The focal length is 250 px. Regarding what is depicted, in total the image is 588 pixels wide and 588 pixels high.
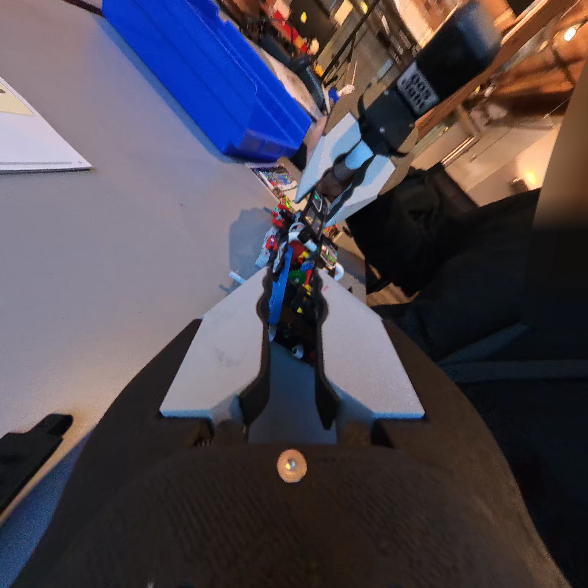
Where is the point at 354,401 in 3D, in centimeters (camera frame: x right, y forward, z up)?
(1.6, 6.6, -2.9)

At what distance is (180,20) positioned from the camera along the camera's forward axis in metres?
0.313

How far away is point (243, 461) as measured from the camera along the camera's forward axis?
0.165 ft

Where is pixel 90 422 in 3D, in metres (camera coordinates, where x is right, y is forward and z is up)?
(-0.099, 0.120, -0.062)

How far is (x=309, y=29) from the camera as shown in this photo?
4.820 metres

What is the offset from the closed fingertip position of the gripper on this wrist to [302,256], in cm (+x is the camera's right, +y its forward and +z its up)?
(0.7, 5.1, 1.6)

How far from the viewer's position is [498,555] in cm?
4.0

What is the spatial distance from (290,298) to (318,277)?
78mm

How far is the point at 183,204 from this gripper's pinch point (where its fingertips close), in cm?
16.9

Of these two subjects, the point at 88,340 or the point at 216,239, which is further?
the point at 216,239

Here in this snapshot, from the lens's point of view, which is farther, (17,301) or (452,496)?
(17,301)

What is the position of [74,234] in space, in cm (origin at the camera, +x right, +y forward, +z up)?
(-14.6, 16.4, 4.0)

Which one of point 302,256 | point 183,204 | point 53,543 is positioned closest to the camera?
point 53,543

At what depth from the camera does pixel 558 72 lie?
3667mm

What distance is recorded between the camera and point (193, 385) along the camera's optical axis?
0.070m

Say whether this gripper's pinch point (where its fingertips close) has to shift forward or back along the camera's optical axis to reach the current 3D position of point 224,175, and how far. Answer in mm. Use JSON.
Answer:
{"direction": "forward", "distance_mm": 190}

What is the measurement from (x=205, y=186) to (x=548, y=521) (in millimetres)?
426

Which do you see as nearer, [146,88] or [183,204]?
[183,204]

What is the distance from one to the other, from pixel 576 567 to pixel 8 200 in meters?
0.423

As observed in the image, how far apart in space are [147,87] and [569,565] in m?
0.617

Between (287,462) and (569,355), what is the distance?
282 millimetres

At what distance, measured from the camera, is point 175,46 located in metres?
0.333

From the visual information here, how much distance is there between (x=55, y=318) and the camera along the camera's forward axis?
132mm

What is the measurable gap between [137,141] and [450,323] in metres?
0.398

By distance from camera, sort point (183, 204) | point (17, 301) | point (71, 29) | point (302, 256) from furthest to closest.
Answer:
point (71, 29) → point (183, 204) → point (302, 256) → point (17, 301)

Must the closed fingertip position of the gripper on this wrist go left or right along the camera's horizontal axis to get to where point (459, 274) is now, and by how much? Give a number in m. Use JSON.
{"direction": "right", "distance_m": 0.209}

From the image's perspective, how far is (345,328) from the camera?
0.090 metres
